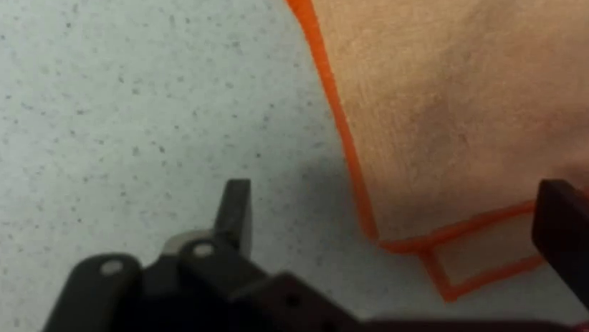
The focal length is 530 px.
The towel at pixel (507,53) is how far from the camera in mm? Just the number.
176
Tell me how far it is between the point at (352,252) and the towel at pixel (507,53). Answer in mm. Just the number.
92
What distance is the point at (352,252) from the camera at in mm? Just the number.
208
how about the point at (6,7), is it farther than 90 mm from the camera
Yes
